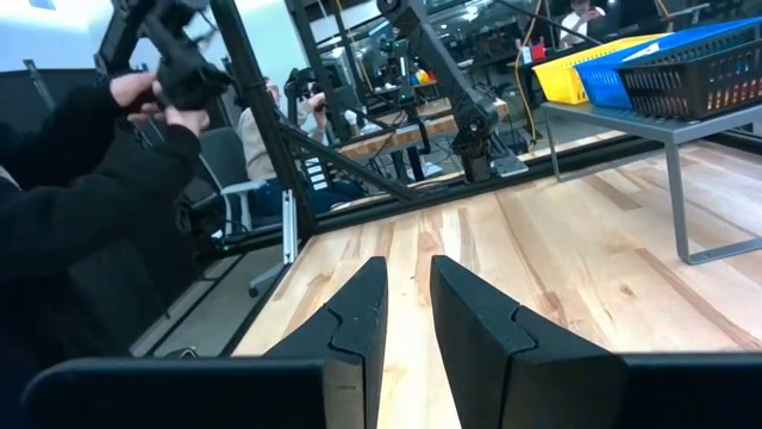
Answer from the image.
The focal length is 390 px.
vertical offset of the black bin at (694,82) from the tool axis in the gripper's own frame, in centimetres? up 4.3
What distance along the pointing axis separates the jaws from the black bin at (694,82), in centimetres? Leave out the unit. 26.6
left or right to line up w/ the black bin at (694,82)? right
